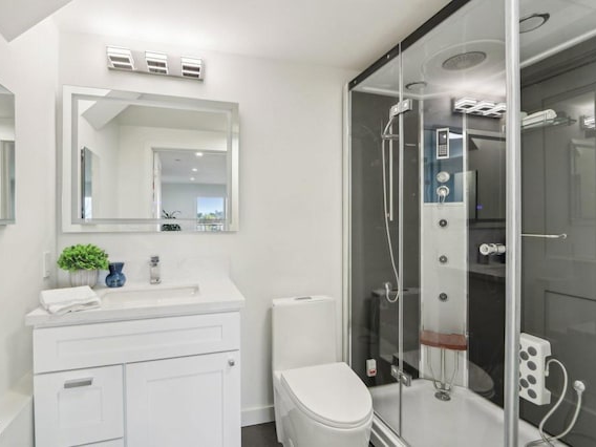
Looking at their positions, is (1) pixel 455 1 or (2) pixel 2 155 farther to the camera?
(1) pixel 455 1

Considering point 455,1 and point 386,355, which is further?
point 386,355

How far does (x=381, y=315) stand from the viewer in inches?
84.9

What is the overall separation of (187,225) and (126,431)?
1091 millimetres

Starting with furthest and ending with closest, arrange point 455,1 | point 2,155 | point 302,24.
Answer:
1. point 302,24
2. point 455,1
3. point 2,155

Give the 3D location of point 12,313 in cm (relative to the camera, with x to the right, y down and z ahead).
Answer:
(-122, 38, 137)

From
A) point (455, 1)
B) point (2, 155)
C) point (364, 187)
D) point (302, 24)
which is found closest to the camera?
point (2, 155)

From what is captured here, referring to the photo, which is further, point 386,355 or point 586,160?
point 386,355

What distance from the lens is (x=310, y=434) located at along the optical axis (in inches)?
60.5

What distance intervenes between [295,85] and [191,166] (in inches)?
35.6

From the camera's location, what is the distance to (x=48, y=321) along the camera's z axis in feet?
4.39

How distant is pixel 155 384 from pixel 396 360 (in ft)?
4.37

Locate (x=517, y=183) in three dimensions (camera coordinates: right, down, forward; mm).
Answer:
(777, -143, 1190)

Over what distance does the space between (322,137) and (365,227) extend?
695mm

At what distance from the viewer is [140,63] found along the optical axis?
1.91m

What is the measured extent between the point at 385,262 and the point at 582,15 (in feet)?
4.67

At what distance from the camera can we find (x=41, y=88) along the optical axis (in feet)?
5.35

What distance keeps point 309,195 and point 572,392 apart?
1.67 metres

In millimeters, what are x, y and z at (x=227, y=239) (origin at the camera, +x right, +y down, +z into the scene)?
(-461, 106, 2125)

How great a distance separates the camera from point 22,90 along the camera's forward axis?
4.71ft

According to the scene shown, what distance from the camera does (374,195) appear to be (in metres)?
2.19

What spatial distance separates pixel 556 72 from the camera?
1.38m

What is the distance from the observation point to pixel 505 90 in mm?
1277
